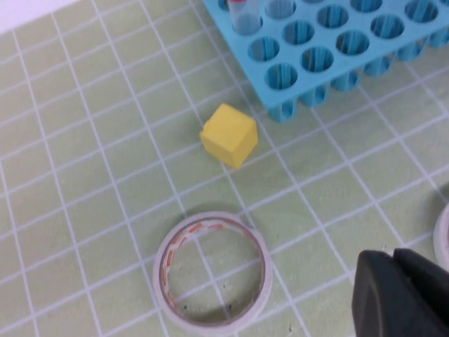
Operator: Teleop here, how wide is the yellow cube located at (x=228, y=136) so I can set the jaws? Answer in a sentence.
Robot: A grasp on the yellow cube located at (x=228, y=136) requires a jaw opening of about 4.7 cm.
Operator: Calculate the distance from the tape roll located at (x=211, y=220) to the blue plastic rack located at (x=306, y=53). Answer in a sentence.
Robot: The 3D distance between the tape roll located at (x=211, y=220) and the blue plastic rack located at (x=306, y=53) comes to 16.5 cm.
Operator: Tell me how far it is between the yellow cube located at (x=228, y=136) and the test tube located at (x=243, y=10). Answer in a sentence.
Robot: The Euclidean distance from the yellow cube located at (x=228, y=136) to the test tube located at (x=243, y=10) measures 10.9 cm.
